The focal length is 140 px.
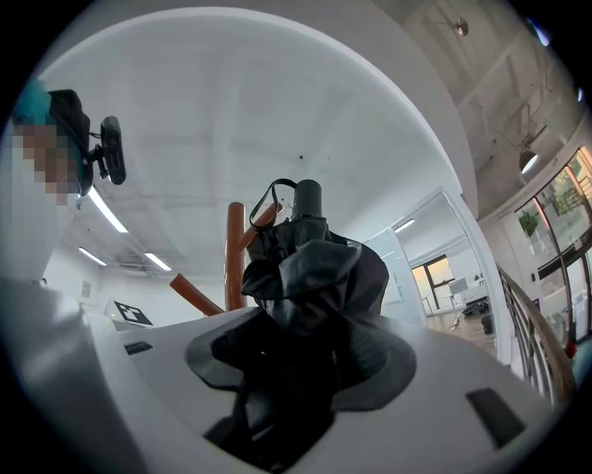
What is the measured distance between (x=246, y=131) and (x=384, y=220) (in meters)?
2.695

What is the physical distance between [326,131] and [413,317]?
3.089m

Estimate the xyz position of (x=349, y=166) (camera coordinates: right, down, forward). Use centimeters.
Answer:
(96.3, -138.0, 238.1)

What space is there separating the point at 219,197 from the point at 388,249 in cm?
326.7

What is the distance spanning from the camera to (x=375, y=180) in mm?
2456

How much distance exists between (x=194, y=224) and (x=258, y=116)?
280.1 centimetres

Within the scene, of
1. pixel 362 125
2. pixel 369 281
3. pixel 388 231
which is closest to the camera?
pixel 369 281

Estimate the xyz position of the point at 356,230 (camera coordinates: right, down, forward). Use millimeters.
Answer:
(1290, -199, 2949)

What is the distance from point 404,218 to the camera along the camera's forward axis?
6.478 ft

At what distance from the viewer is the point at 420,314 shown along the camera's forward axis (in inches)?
58.04

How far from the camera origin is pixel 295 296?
3.37 inches

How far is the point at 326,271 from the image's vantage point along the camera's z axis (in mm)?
86

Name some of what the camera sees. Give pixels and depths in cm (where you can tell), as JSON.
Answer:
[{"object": "umbrella", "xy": [310, 269], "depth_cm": 8.6}, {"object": "rack", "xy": [233, 251]}]

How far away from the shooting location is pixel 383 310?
2.052m

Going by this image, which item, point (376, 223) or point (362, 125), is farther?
point (376, 223)

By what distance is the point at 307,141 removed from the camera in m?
1.931

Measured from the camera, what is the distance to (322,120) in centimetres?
165.9

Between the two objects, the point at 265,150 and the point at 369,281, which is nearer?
the point at 369,281
